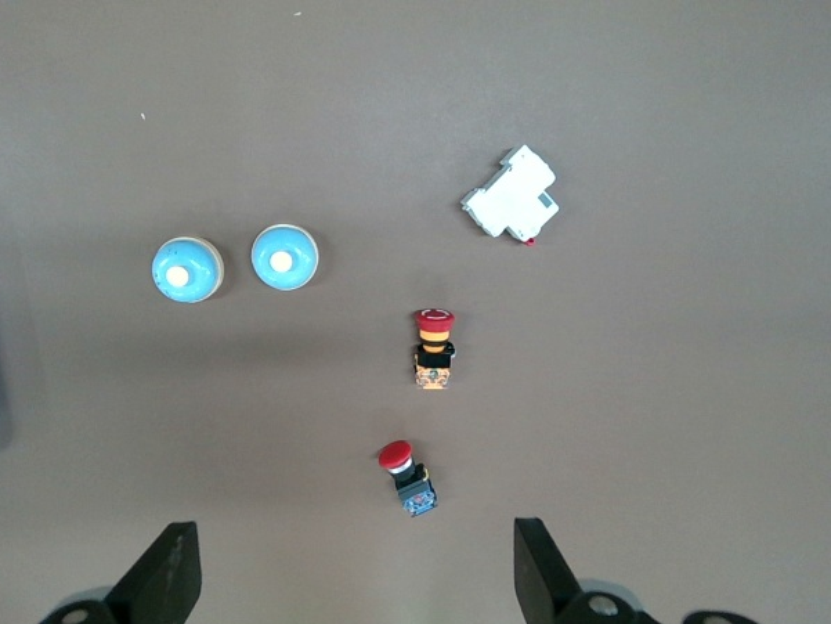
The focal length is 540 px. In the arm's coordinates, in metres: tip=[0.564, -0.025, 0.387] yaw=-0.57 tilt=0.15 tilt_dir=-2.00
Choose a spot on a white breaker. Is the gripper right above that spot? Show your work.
White breaker: pixel (512, 194)
Where the gripper would land: (368, 290)
Offset right in the picture ≈ 0.133 m
Offset up in the picture ≈ 0.092 m
Picture right, in the arm's axes = (cos(yaw), sin(yaw)) = (cos(-0.57), sin(-0.57)) = (0.842, -0.540)
Picture up, in the arm's axes = (-sin(yaw), cos(yaw)) = (0.540, 0.842)
Move = offset right * picture right + offset up * picture up = 0.133 * (0.842, -0.540) + 0.092 * (0.540, 0.842) = (0.162, 0.006) m
Goal = tip + move = (0.564, -0.025) + (0.162, 0.006) = (0.726, -0.019) m
Distance to move = sqrt(0.162^2 + 0.006^2) = 0.162 m
Lined up (within 0.02 m)? 0.162 >= 0.02, so no
